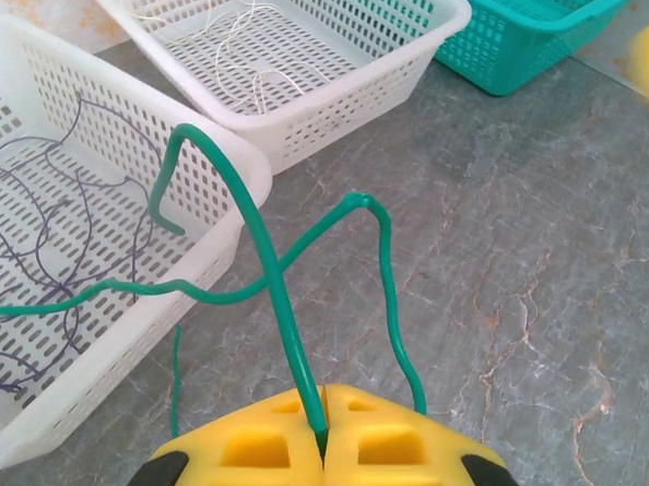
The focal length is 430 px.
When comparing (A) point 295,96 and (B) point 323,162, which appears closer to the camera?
(B) point 323,162

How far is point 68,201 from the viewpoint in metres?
0.386

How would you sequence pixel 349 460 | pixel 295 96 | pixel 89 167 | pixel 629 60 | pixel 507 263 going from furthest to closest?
1. pixel 629 60
2. pixel 295 96
3. pixel 89 167
4. pixel 507 263
5. pixel 349 460

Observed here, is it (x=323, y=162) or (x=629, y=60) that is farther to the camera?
(x=629, y=60)

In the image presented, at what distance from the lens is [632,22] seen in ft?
1.733

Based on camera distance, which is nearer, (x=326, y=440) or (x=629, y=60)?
(x=326, y=440)

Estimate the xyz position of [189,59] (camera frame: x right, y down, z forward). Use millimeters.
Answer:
(-159, -217, 505)

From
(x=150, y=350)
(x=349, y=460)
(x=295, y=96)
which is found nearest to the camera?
(x=349, y=460)

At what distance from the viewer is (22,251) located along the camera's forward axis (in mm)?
357

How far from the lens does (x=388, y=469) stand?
6.0 cm

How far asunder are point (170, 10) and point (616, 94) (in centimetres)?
53.0

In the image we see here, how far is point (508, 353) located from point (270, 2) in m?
0.518

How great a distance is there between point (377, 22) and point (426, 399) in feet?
1.288

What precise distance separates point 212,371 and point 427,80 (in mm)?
391

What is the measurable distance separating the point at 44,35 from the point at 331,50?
0.971ft

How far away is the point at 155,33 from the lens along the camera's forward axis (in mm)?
520

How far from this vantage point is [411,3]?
1.404 ft

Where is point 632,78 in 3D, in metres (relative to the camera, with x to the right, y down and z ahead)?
(0.359, -0.192, 0.504)

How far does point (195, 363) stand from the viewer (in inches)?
12.36

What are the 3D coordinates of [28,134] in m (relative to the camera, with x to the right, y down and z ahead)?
(-0.301, -0.110, 0.430)

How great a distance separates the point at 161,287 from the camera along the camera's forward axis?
227mm

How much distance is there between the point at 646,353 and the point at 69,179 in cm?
50.9

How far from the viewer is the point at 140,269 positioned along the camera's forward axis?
1.146 feet
